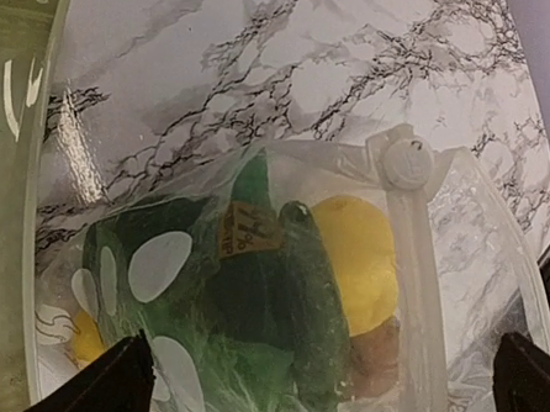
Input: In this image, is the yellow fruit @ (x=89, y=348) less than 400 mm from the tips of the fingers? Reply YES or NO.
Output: YES.
